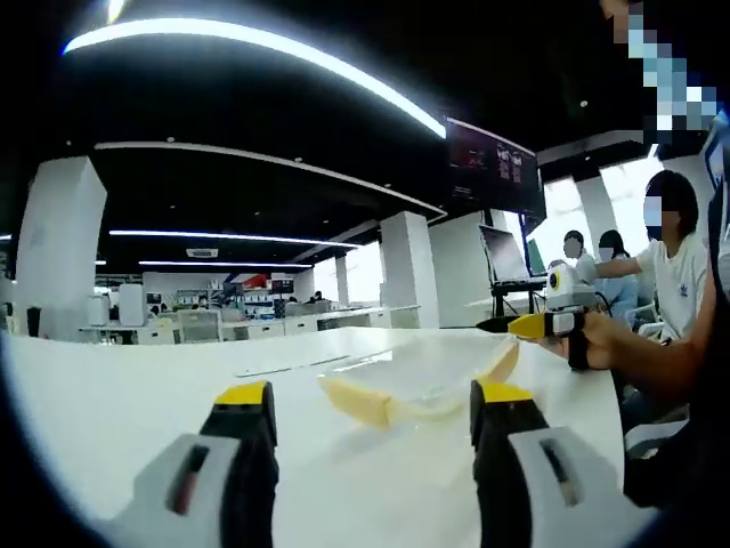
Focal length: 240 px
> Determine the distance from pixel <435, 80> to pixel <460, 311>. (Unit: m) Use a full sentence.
The direct distance between pixel <435, 80> and pixel <460, 311> works out to 4.29 m.
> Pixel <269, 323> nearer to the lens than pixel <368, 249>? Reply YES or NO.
YES
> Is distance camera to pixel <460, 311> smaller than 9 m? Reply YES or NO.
YES
